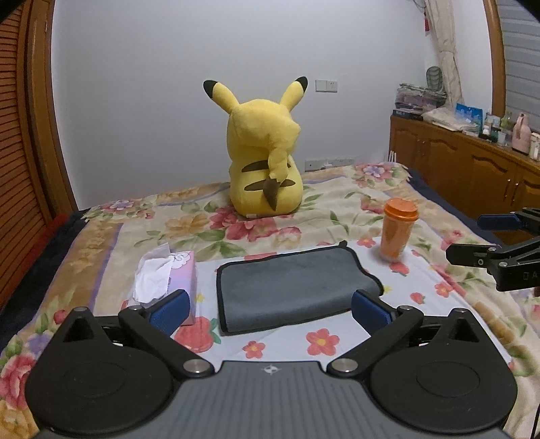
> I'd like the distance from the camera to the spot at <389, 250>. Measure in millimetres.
526
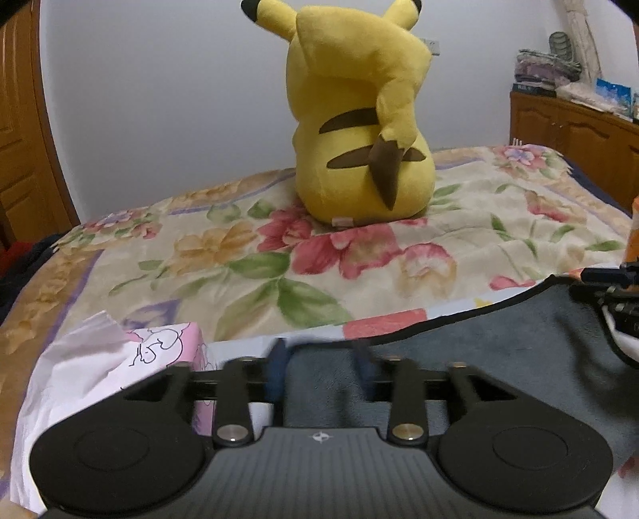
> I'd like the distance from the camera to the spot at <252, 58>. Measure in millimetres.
1038
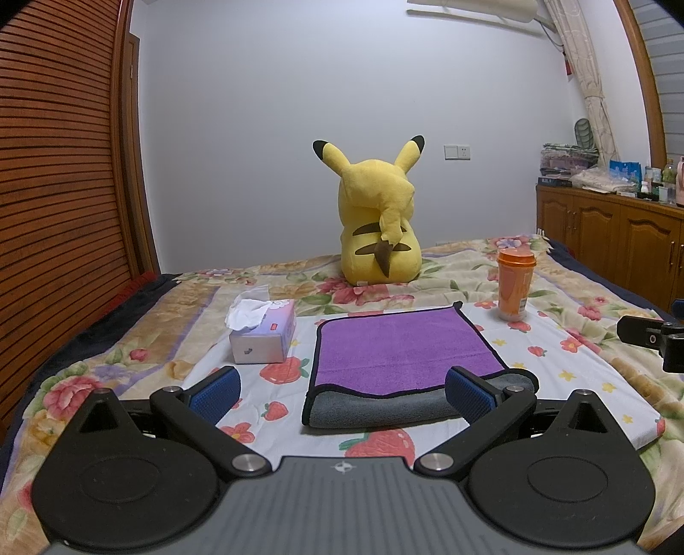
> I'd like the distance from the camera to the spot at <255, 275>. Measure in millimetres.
1063
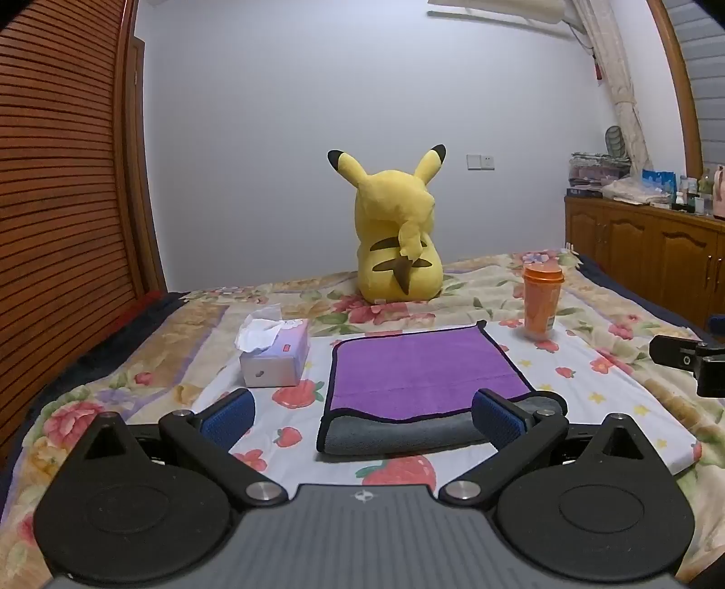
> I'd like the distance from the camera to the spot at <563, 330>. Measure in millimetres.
612
